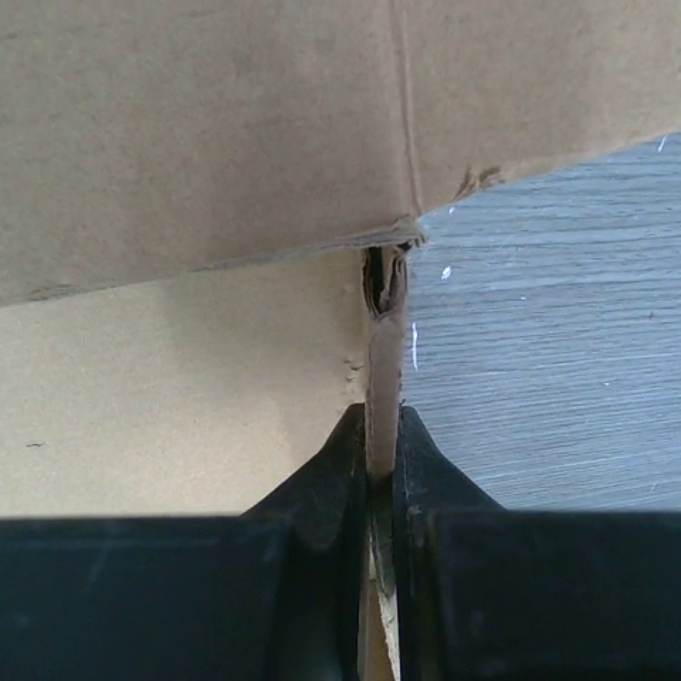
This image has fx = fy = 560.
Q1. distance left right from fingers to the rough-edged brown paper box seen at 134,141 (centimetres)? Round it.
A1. 5 centimetres to the left

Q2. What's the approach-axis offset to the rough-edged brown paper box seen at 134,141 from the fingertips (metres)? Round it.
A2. 0.02 metres

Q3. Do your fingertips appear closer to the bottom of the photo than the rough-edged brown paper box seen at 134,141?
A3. yes

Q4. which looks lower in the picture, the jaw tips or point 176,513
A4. point 176,513

